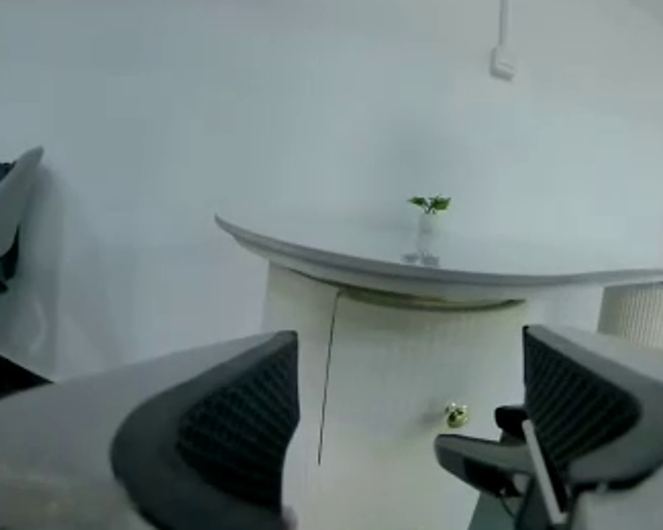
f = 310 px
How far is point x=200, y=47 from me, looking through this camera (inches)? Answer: About 26.3 in
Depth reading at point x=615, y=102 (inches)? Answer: About 28.9 in
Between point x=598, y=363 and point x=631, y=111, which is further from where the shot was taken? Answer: Point x=631, y=111
